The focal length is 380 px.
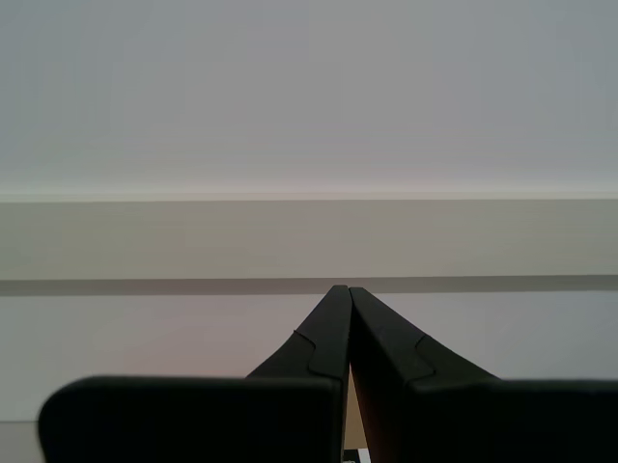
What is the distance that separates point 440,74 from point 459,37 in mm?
34

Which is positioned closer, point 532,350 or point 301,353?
point 301,353

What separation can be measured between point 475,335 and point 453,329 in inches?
0.90

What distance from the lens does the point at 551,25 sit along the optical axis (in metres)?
0.328

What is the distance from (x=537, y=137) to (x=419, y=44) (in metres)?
0.144

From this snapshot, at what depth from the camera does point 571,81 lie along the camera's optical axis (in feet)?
1.116

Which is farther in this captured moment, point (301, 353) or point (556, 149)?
point (556, 149)

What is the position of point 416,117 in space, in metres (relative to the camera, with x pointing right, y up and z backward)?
(0.104, 0.110, -0.366)

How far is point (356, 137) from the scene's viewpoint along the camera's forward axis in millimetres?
374

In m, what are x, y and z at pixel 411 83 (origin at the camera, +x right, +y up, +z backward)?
(0.096, 0.138, -0.353)

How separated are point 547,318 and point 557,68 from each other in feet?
0.815

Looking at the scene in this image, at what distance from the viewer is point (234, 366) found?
1.438ft

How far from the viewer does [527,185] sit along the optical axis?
37.9 centimetres

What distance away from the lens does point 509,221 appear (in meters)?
0.389

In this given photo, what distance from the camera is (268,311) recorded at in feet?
1.435

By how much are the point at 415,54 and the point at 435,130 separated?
2.89 inches

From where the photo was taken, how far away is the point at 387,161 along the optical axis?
38.3 cm

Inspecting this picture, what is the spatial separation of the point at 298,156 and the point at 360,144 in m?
0.062

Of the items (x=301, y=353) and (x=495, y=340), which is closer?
(x=301, y=353)

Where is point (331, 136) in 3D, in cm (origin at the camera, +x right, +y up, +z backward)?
(2.3, 9.3, -37.4)

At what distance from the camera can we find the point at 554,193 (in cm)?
37.7
